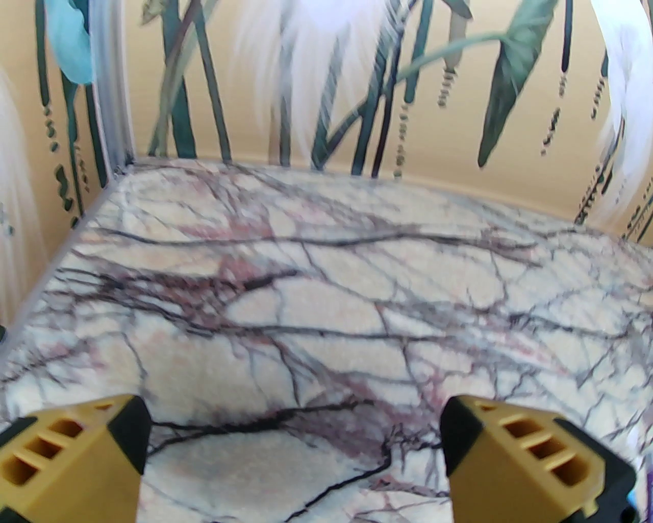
| the spot at pixel <214, 445> distance from lens | 17.6 cm. |
| distant one of the spot at pixel <171, 231>, the spot at pixel <431, 393> | The spot at pixel <171, 231>. |
| straight-line distance the spot at pixel <214, 445> to the spot at pixel <431, 393> | 15.1 cm. |
